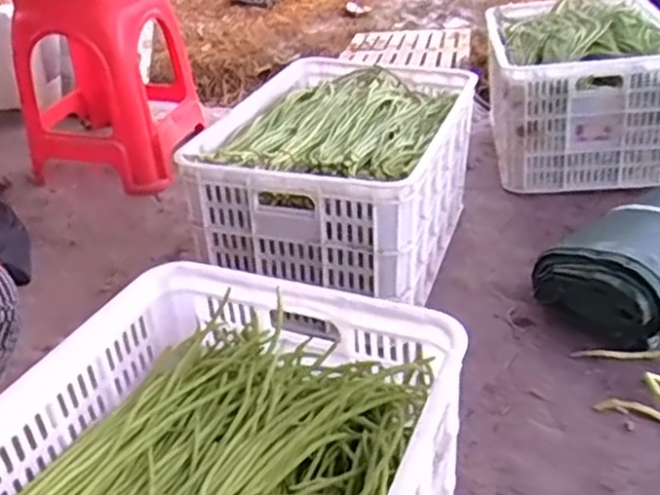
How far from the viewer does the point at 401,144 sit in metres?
1.183

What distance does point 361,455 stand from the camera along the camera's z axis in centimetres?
73.7

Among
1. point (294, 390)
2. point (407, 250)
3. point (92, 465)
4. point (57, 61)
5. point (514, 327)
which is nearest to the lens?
point (92, 465)

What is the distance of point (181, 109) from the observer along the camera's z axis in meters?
1.856

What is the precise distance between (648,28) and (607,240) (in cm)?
62.1

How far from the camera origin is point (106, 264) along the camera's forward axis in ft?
4.722

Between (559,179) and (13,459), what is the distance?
131.7 cm

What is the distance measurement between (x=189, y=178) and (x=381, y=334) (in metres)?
0.499

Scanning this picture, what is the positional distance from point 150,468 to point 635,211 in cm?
101.3

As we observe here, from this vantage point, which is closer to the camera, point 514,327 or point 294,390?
point 294,390

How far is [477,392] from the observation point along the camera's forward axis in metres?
1.103

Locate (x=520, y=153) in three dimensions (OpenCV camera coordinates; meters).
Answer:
(0.435, -0.215, 1.574)

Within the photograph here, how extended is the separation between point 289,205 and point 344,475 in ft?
1.653

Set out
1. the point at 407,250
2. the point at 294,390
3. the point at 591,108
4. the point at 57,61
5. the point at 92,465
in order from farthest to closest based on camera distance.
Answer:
the point at 57,61 → the point at 591,108 → the point at 407,250 → the point at 294,390 → the point at 92,465

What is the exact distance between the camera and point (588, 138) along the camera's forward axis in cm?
153.9

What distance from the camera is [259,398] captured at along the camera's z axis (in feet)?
2.675

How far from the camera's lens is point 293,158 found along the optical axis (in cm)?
112.0

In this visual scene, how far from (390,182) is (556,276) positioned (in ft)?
1.263

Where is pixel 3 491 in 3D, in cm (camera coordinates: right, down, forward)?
(-32.9, 24.6, 69.2)

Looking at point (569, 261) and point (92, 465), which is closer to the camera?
point (92, 465)

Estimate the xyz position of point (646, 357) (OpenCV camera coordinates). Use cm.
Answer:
(52.3, 18.1, 113.6)

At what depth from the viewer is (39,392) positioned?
72.0 cm

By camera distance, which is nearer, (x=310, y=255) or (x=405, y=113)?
(x=310, y=255)
